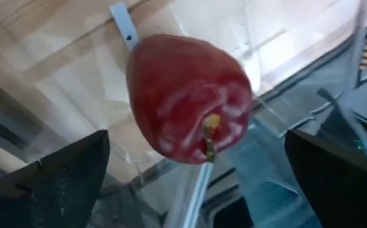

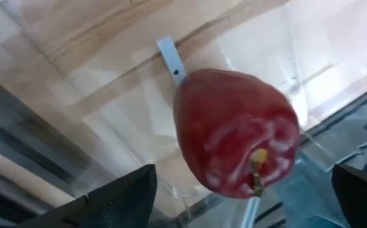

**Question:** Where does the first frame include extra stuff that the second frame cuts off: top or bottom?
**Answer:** bottom

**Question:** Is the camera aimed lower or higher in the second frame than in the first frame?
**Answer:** higher

